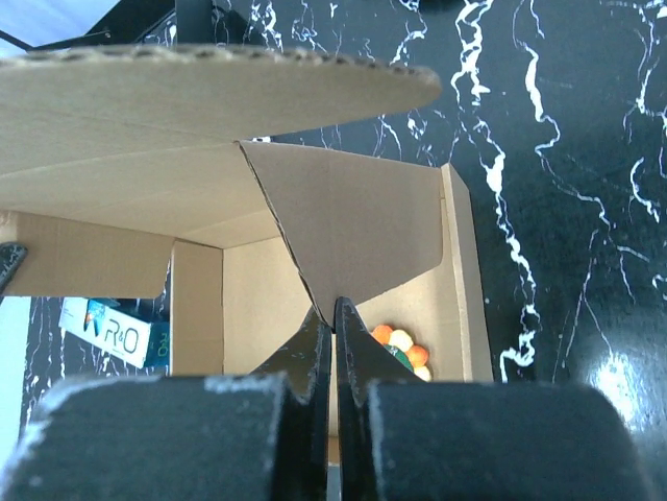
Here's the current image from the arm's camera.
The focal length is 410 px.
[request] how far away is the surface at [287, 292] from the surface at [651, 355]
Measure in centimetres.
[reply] 25.0 cm
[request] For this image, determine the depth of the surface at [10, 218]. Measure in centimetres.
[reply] 25.6 cm
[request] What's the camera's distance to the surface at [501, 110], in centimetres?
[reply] 29.9 cm
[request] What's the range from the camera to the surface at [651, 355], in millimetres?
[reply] 233 mm
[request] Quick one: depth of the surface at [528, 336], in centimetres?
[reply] 26.8 cm
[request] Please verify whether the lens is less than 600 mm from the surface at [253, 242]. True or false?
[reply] true
